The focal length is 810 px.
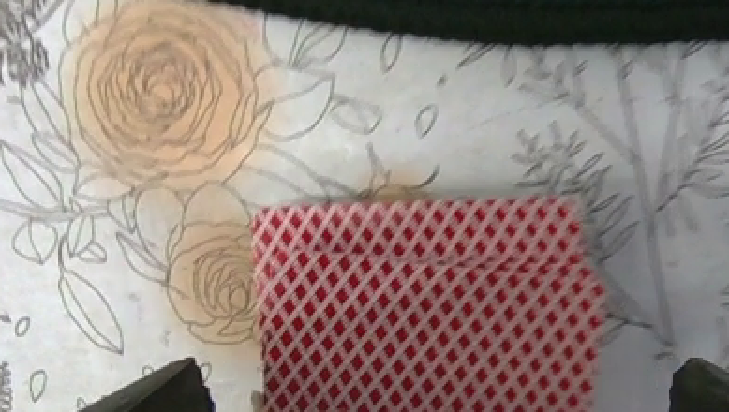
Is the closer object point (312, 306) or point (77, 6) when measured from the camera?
point (312, 306)

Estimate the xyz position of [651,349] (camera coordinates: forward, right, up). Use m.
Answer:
(0.167, 0.062, -0.031)

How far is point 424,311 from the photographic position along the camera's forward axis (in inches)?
5.93

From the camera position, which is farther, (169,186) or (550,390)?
(169,186)

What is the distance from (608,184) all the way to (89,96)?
4.29 inches

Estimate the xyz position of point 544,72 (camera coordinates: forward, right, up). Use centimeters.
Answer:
(16.6, 3.7, 2.7)

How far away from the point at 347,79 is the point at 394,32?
0.045 ft

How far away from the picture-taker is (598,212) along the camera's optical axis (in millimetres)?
166

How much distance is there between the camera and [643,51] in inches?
6.42

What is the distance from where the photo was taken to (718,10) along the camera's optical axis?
0.157 metres

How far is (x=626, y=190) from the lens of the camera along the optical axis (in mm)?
165

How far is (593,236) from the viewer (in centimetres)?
16.7

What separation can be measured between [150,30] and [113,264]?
4.9 cm

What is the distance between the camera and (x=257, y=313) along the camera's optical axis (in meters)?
0.175

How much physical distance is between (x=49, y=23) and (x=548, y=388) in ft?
0.408

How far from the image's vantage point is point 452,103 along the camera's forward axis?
0.168m

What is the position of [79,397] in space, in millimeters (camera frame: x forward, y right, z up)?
(180, -62, -42)

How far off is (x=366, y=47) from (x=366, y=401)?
71mm

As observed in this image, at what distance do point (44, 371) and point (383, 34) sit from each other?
103mm

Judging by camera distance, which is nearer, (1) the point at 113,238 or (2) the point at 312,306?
(2) the point at 312,306

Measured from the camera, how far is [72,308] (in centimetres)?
17.9
